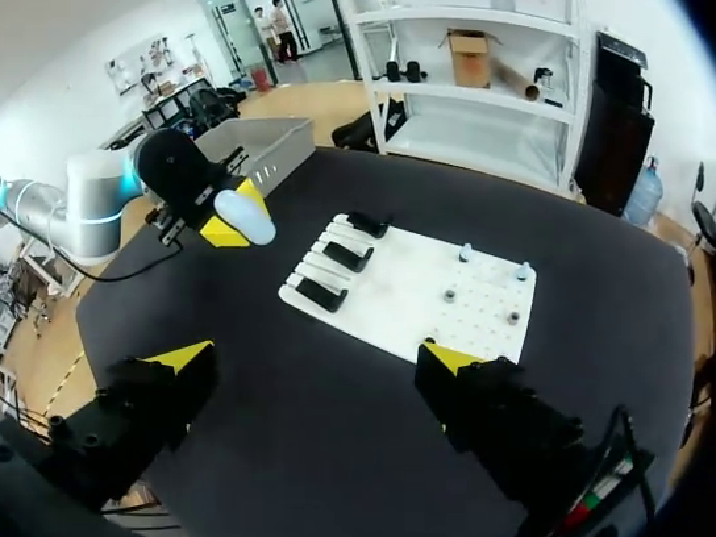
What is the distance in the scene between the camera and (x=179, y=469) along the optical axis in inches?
8.69

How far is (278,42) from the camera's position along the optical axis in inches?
118.16

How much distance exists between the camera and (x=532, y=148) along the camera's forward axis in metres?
1.377

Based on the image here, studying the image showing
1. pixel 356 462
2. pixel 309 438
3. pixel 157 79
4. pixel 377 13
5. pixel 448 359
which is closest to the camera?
pixel 448 359

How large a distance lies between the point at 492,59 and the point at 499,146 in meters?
0.549

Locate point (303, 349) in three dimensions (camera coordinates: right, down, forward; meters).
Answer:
(-0.061, 0.094, 0.306)

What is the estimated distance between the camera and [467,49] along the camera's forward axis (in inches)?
34.87

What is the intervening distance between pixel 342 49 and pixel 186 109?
218.9 centimetres

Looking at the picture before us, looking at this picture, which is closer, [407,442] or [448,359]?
[448,359]

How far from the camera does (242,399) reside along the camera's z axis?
0.908ft

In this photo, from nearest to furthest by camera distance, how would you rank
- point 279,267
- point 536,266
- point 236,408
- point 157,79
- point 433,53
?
point 236,408
point 536,266
point 279,267
point 433,53
point 157,79

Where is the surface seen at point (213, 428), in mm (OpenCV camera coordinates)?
(-161, 193, 255)

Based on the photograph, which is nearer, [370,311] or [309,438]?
[309,438]

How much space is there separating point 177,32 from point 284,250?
505.1cm

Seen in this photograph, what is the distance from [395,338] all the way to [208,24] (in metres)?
5.246

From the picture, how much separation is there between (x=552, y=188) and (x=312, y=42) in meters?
3.607

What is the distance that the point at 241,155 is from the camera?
270mm

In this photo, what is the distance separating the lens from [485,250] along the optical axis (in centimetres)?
34.1

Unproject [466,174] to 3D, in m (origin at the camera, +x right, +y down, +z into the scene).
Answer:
(0.191, -0.157, 0.435)

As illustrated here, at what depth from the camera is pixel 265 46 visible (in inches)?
124.85

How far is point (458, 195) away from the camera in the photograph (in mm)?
409

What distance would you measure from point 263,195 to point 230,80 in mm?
4760

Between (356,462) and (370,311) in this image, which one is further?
(370,311)
